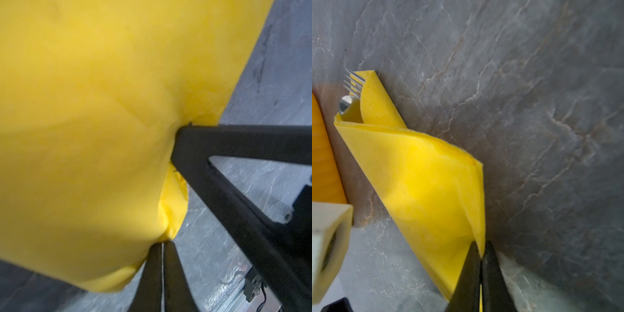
[request] Aligning with the fork seen at <354, 81>. Lateral correction? Vertical correction, in centimeters? Return JSON. Use signs: + is left and up.
[reply] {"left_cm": 11.3, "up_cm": 6.8}
[request] Aligning with the spoon seen at <346, 104>. Lateral correction? Vertical correction, in centimeters? Return JSON. Count left and up as positive.
[reply] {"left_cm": 11.7, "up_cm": 5.1}
[request] Going 14 cm along the direction the fingers point: short of the fork seen at <354, 81> still? Return JSON.
[reply] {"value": false}
[request] Is the spoon seen at <346, 104> beyond where the jaws end up after a 4.6 cm advance along their pointing direction? Return JSON.
[reply] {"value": true}
